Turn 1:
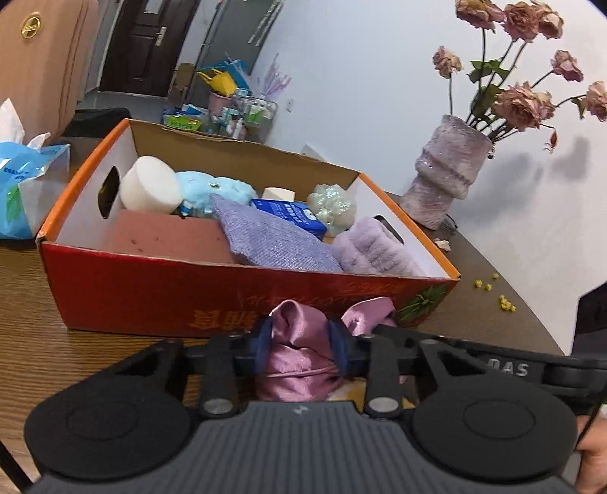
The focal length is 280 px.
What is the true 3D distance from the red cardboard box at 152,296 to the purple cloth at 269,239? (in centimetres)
8.9 cm
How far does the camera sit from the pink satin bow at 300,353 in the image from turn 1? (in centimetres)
14.0 cm
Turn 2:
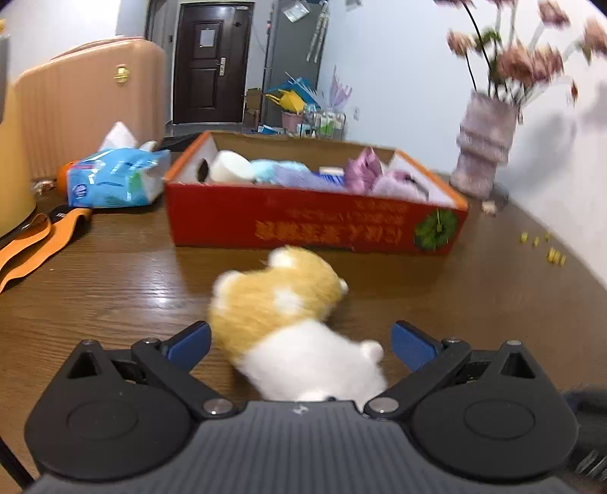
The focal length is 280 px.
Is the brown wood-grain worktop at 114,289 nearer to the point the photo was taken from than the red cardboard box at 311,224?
Yes
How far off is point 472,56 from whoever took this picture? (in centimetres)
68.0 cm
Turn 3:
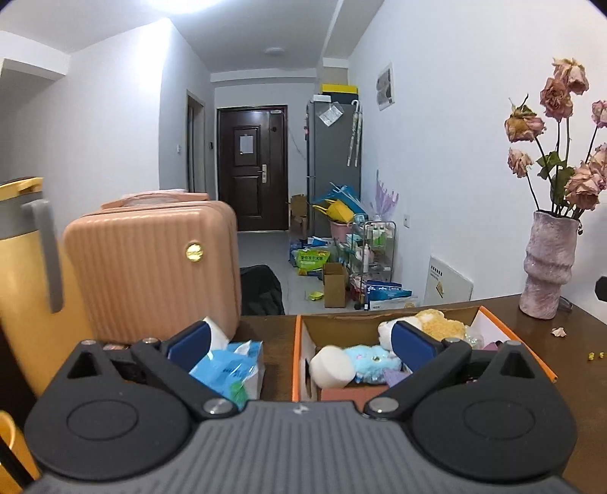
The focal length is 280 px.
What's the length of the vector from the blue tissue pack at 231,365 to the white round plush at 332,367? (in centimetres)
12.7 cm
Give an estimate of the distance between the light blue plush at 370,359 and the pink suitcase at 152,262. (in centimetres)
34.3 cm
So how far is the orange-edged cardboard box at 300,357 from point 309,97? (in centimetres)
466.2 cm
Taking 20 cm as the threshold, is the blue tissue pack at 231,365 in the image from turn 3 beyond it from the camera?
Yes
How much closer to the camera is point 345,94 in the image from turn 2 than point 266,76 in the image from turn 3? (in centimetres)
193.3 cm
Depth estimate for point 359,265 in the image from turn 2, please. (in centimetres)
28.6 cm
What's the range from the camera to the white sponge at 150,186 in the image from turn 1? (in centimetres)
21.2 cm
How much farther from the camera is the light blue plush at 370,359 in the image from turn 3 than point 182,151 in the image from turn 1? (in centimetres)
7.5 cm
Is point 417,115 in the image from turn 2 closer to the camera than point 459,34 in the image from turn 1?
No
